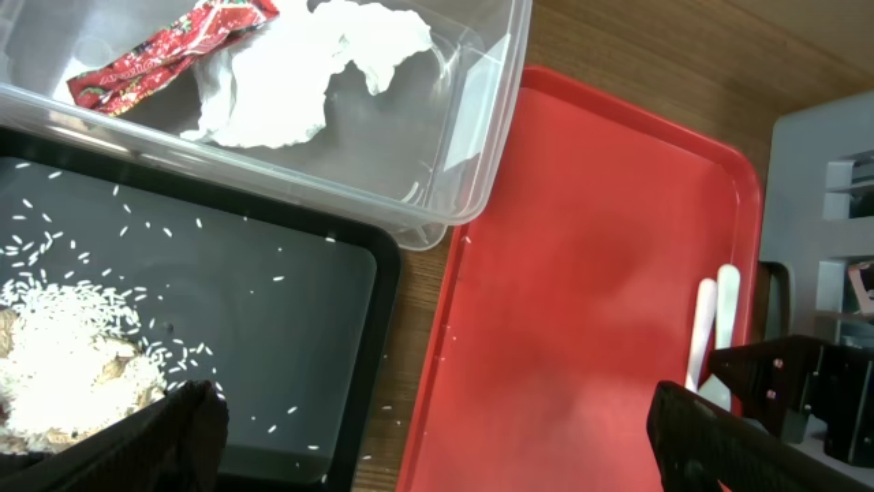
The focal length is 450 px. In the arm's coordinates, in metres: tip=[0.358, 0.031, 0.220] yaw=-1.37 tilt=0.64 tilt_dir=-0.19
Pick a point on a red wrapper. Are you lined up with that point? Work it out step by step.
Red wrapper: pixel (107, 89)
Spot straight below the gripper: (346, 333)
Offset right in the picture ≈ -0.151 m
Offset up in the picture ≈ 0.148 m
Picture right, in the arm's axes = (cos(yaw), sin(yaw)) = (cos(-1.37), sin(-1.37)) = (0.199, -0.980)
Picture up, in the arm's axes = (-sin(yaw), cos(yaw)) = (0.980, 0.199)
Move = offset right × picture right + offset up × picture up = -0.151 × (0.199, -0.980) + 0.148 × (0.980, 0.199) = (0.115, 0.177) m
Goal = tip + move = (0.358, 0.031) + (0.115, 0.177) = (0.473, 0.208) m
Distance to move = √(0.115² + 0.177²) = 0.211 m
Lined up (within 0.02 m)? 0.211 ≥ 0.02, so no
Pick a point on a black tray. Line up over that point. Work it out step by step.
Black tray: pixel (292, 335)
Spot straight below the gripper: (346, 333)
Offset right in the picture ≈ -0.037 m
Offset up in the picture ≈ -0.001 m
Picture right, in the arm's axes = (cos(yaw), sin(yaw)) = (cos(-1.37), sin(-1.37)) = (0.199, -0.980)
Picture up, in the arm's axes = (-sin(yaw), cos(yaw)) = (0.980, 0.199)
Move = offset right × picture right + offset up × picture up = -0.037 × (0.199, -0.980) + (-0.001) × (0.980, 0.199) = (-0.008, 0.036) m
Goal = tip + move = (0.358, 0.031) + (-0.008, 0.036) = (0.350, 0.067) m
Distance to move = √((-0.008)² + 0.036²) = 0.037 m
Lined up already (within 0.02 m)? 0.037 ≥ 0.02, so no
